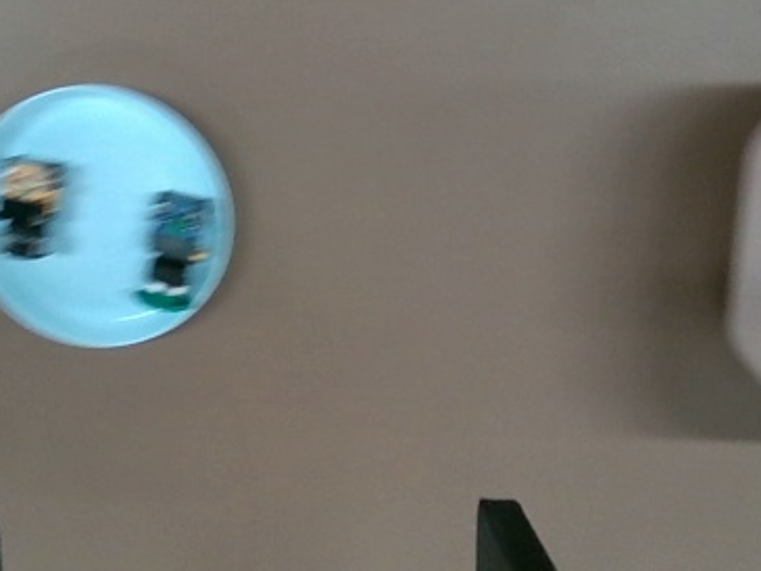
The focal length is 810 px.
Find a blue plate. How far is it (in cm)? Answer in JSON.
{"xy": [128, 151], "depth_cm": 55.6}
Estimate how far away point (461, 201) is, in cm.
55.3
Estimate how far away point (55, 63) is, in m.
0.548
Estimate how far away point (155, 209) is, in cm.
56.2
